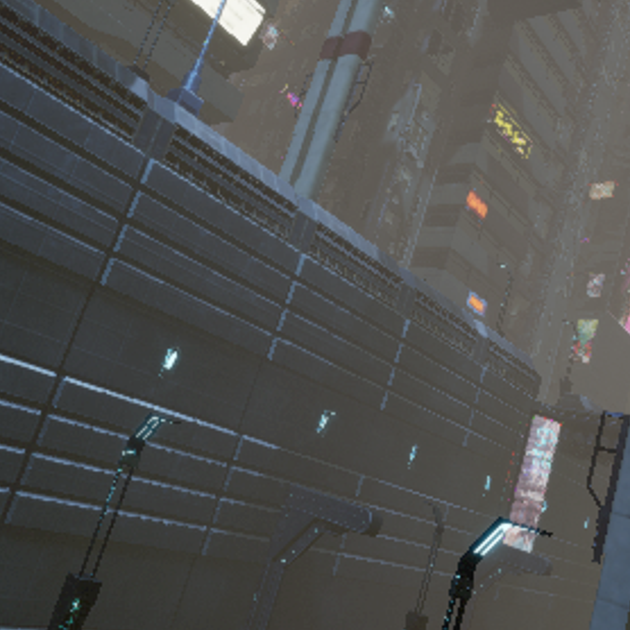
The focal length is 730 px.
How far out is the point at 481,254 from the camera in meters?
47.8

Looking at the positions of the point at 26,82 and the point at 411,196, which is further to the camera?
the point at 411,196

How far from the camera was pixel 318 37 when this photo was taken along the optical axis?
5266 cm

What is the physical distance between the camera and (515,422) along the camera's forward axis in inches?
1320

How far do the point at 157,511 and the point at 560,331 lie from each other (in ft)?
166

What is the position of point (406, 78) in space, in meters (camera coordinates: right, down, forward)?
(5.89, -14.74, 44.65)

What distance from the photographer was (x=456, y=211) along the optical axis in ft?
153

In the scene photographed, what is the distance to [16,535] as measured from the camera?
17780mm

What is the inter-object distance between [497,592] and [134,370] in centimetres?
2252

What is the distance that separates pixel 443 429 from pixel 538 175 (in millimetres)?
29580

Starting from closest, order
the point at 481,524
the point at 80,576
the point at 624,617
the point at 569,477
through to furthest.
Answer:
1. the point at 80,576
2. the point at 624,617
3. the point at 481,524
4. the point at 569,477

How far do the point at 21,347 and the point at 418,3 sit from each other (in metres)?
38.3

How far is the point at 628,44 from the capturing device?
6874 centimetres

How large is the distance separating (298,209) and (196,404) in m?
7.06

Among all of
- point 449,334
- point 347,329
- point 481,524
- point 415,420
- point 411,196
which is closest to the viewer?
point 347,329

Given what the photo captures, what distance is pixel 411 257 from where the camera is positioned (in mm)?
46660

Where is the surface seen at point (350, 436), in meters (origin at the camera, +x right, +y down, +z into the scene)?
(1.36, 4.29, 25.78)

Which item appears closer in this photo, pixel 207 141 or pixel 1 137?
pixel 1 137

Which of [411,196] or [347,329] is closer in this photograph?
[347,329]

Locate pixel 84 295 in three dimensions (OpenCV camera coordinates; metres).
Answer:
(-5.62, -0.49, 18.49)

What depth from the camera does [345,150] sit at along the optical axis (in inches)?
1807

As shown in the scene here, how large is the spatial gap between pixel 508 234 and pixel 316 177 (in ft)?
87.3

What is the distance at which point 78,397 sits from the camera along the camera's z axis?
60.2 feet
